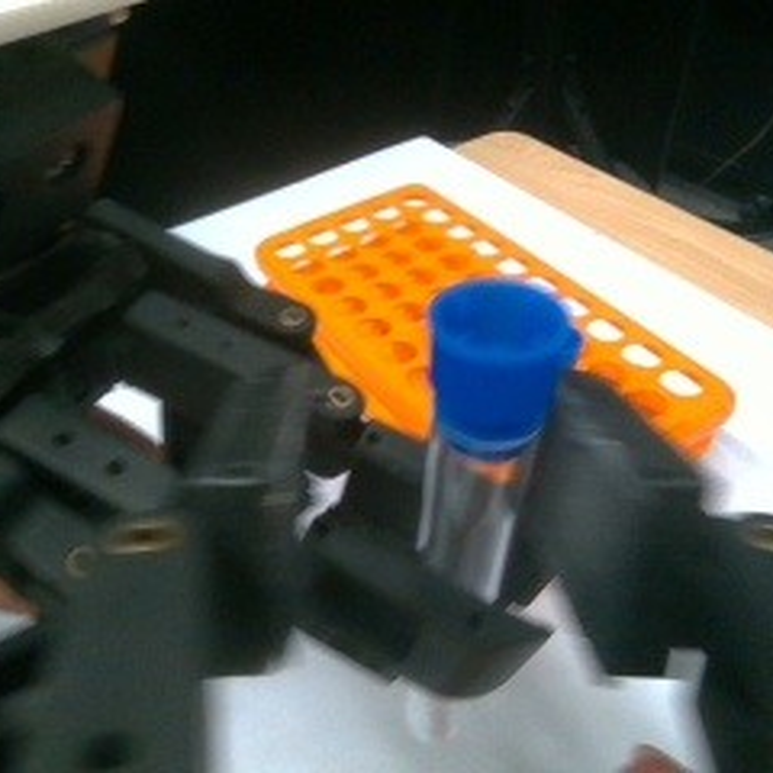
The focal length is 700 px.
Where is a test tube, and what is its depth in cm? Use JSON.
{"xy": [504, 336], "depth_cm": 8.7}
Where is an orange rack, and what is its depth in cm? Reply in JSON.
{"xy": [368, 262], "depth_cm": 39.0}
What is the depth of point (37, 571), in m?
0.082
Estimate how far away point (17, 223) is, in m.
0.100
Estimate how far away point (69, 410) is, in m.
0.095
